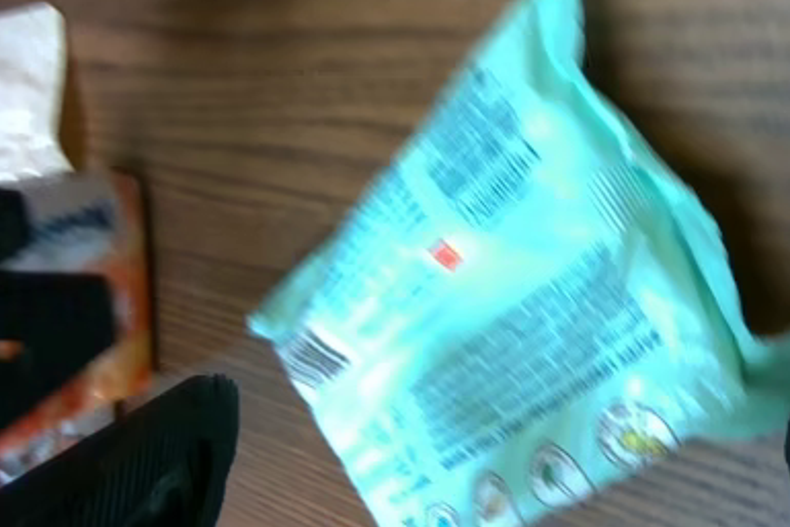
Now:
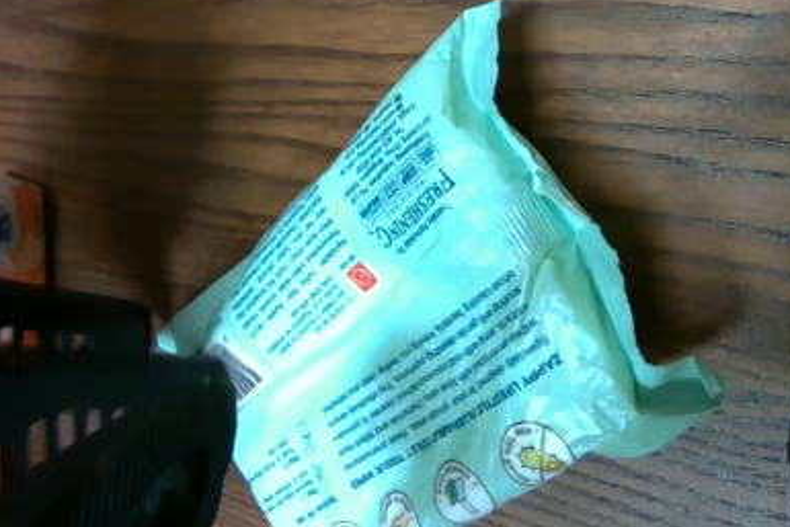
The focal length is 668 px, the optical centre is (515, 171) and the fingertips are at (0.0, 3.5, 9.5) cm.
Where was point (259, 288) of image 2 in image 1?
[342, 269]
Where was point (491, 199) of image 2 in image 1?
[580, 172]
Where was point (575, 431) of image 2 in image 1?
[677, 412]
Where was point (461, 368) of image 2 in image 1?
[553, 348]
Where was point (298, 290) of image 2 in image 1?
[382, 270]
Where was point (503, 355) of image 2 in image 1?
[598, 334]
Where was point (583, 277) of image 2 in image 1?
[681, 251]
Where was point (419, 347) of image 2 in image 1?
[509, 327]
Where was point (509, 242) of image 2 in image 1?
[602, 217]
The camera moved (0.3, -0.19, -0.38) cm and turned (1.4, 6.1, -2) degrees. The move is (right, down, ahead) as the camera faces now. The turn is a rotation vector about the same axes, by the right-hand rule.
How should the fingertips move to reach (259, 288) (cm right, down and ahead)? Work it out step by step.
Match in image 1: (342, 269)
Lens distortion: small
With the camera's turn undone = (342, 269) rotated by (-1.4, -6.1, 2) degrees = (259, 282)
Parallax in y = 282 - 288 = -6 px, too small to triangulate
Depth: about 13.9 cm
Right of the camera = (x - centre x) * depth / focal length = (259 - 515) * 13.9 / 668 = -5.3 cm
Down from the camera = (y - centre y) * depth / focal length = (288 - 171) * 13.9 / 668 = 2.4 cm
From the fingertips = (right, down, depth) - fingertips = (-5.3, 2.4, 13.9) - (0.0, 3.5, 9.5) = (-5.3, -1.1, 4.4) cm
Would the fingertips close on that exact spot? no
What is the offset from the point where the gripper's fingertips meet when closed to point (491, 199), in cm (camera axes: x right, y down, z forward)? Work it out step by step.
Match in image 1: (580, 172)
Lens distortion: small
With the camera's turn undone = (580, 172) rotated by (-1.4, -6.1, 2) degrees = (508, 189)
Parallax in x = 508 - 491 = 17 px
Pixels from centre = 508 - 515 = -7 px
Depth = (focal length * move right - pixels from centre * move ahead) / parallax = (668 * 0.3 - (-7) * (-0.38)) / 17 = (200.4 - 2.66) / 17 = 197.74 / 17 = 11.6 cm
Right of the camera = (x - centre x) * depth / focal length = (491 - 515) * 11.6 / 668 = -0.4 cm
Down from the camera = (y - centre y) * depth / focal length = (199 - 171) * 11.6 / 668 = 0.5 cm
From the fingertips = (right, down, depth) - fingertips = (-0.4, 0.5, 11.6) - (0.0, 3.5, 9.5) = (-0.4, -3.0, 2.1) cm
Would the fingertips close on that exact spot? no
